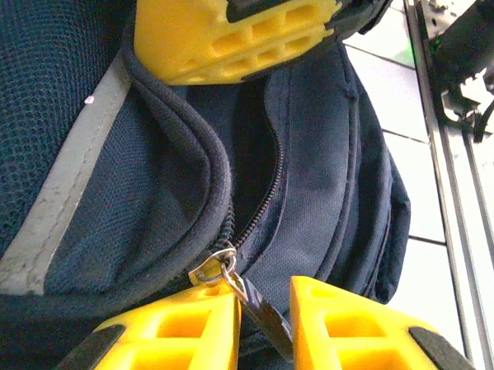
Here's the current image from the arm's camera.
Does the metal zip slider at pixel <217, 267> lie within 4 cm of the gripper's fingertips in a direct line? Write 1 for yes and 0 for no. 1
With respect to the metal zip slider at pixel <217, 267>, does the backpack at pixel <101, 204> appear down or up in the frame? up
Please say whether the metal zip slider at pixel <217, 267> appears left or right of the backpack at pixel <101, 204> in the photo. right
